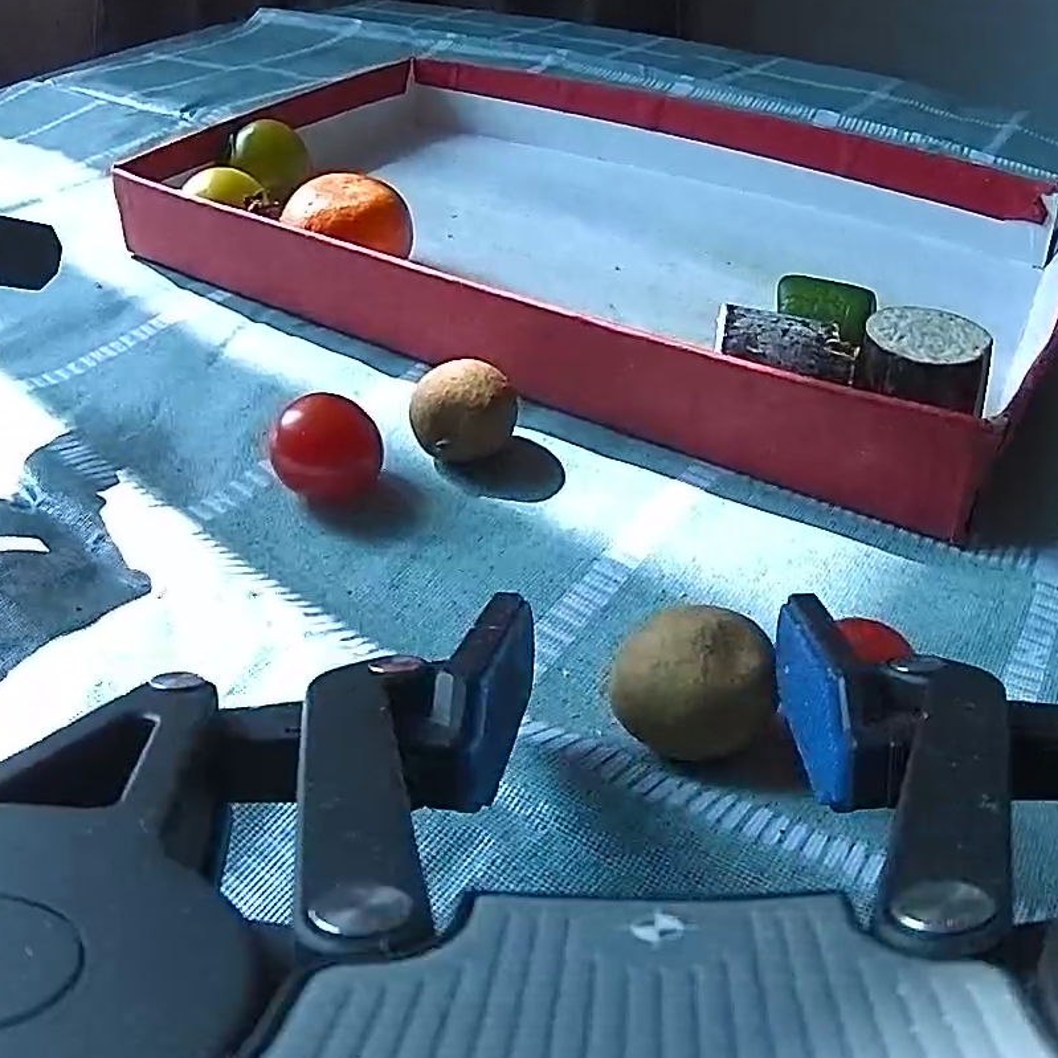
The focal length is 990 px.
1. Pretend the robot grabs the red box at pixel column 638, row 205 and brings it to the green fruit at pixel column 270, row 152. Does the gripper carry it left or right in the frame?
left
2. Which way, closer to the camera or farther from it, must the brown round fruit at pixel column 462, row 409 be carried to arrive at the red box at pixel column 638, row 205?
farther
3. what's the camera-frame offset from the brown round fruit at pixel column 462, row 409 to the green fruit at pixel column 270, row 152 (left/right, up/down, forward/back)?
10.3 centimeters to the left; 9.5 centimeters up; 12.5 centimeters forward
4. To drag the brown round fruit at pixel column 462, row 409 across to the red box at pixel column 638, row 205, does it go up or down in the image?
up
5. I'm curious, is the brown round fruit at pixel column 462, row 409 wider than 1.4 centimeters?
yes
